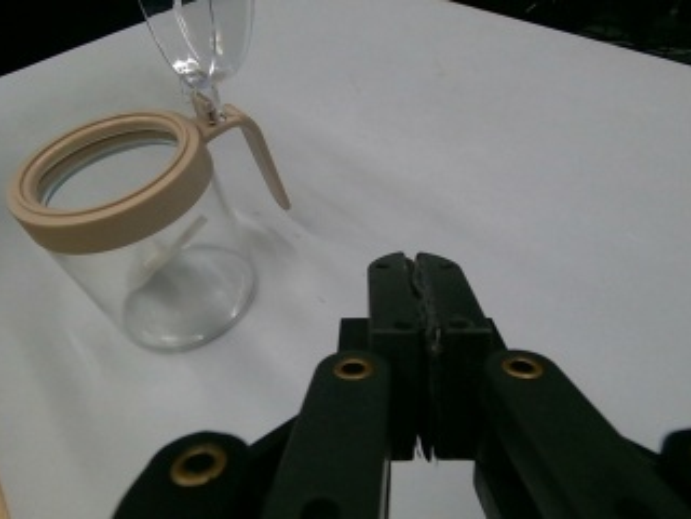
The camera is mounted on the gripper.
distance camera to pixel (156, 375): 23.6 cm
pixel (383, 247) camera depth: 27.1 cm
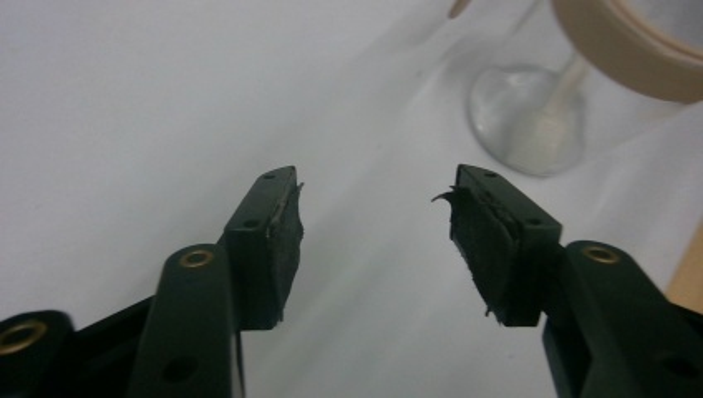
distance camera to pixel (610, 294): 6.1 cm
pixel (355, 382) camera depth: 15.7 cm
